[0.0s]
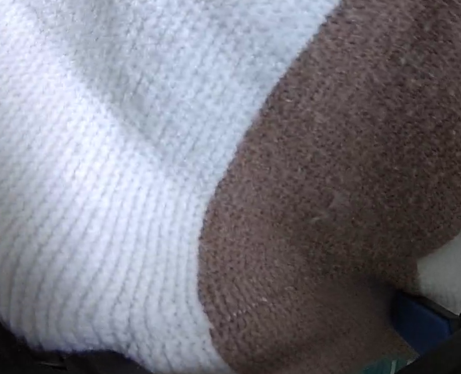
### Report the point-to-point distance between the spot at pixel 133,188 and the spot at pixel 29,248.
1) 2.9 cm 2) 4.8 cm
1

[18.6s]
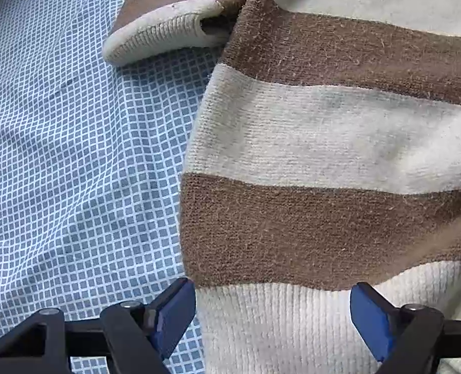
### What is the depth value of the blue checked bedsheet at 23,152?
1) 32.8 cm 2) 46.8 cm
1

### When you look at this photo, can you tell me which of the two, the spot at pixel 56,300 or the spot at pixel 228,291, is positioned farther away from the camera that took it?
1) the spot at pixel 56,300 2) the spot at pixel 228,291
1

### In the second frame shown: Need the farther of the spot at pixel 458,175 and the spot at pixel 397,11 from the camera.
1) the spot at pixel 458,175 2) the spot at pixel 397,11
2

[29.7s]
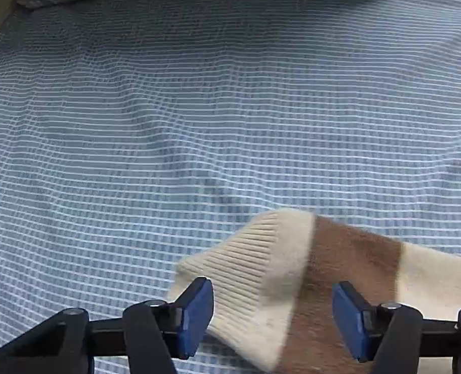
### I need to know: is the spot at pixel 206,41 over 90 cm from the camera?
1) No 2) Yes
1

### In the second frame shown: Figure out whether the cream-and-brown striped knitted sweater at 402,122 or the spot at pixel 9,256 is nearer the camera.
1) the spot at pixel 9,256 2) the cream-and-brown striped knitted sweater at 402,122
2

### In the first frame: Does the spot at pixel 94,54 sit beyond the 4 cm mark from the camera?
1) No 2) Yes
2

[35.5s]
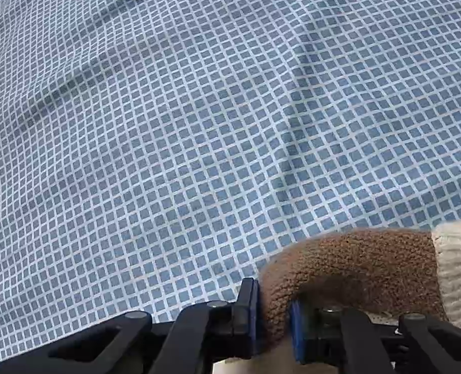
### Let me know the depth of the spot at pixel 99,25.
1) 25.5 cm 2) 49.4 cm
1

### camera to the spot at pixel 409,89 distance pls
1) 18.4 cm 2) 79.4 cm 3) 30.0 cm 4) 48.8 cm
1

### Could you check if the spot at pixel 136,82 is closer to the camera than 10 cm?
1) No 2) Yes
1

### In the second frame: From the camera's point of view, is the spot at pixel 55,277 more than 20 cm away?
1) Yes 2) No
1

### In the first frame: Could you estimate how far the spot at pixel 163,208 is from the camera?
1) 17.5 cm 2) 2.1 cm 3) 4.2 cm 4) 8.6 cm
4

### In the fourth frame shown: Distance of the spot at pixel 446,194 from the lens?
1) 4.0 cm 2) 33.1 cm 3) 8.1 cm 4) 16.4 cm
4

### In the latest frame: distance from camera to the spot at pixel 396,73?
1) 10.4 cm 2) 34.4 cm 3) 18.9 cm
3

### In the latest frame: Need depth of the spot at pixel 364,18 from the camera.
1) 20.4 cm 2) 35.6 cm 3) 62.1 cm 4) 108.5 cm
1

